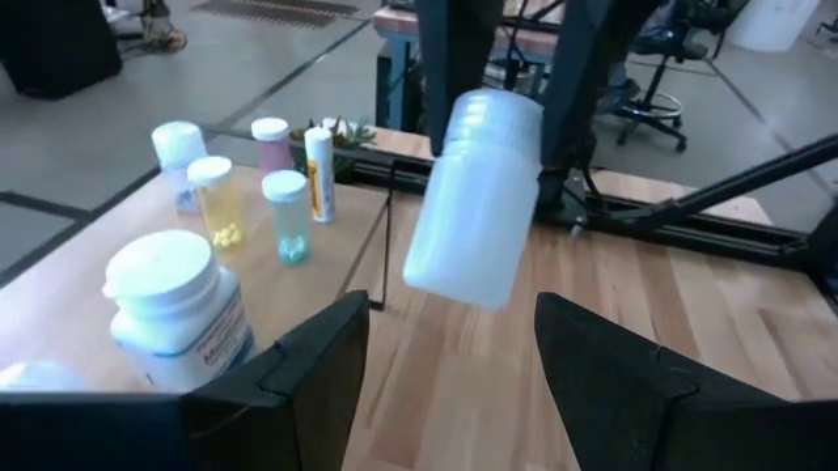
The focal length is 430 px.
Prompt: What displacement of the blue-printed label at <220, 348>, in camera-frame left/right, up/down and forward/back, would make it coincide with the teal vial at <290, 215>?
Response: right 0.9 cm, up 6.6 cm, forward 7.6 cm

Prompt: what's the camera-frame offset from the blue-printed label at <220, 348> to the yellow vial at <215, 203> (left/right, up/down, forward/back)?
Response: left 4.6 cm, up 7.4 cm, forward 8.9 cm

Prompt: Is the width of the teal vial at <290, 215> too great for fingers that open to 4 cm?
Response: no

